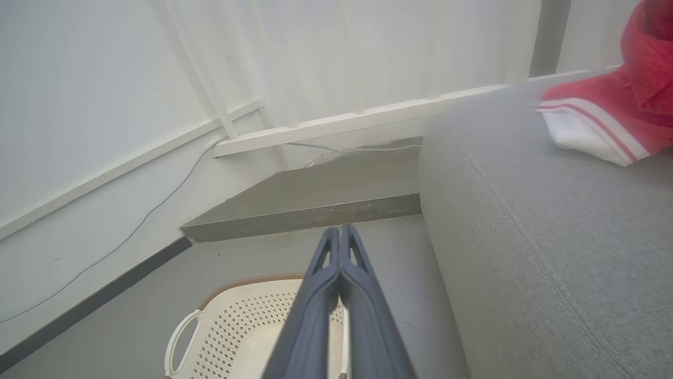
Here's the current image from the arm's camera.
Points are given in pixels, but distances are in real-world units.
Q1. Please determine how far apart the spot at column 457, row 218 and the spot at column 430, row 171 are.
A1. 0.160 m

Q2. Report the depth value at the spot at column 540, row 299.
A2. 0.203 m

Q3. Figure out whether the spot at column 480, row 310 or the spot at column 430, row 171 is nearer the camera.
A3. the spot at column 480, row 310

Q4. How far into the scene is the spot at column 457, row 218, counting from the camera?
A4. 0.342 m

